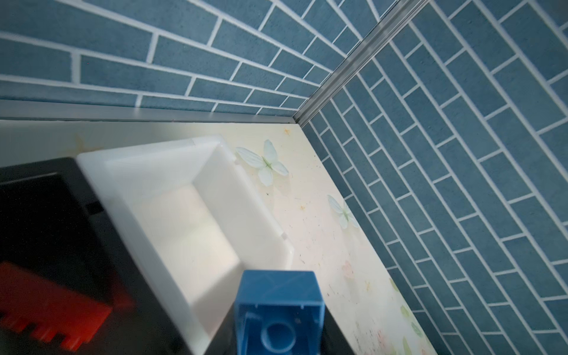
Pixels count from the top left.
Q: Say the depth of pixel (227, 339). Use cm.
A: ~6.8 cm
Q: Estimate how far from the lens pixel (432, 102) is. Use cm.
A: ~42.6 cm
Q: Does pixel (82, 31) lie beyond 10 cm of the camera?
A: Yep
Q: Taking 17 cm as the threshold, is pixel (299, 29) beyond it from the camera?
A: Yep
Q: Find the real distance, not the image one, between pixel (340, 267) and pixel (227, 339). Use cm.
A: ~35.4 cm
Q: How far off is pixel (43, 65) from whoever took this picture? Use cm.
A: ~18.2 cm
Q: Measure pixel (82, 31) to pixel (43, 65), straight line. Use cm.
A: ~4.8 cm
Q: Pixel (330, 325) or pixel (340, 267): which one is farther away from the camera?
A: Pixel (340, 267)
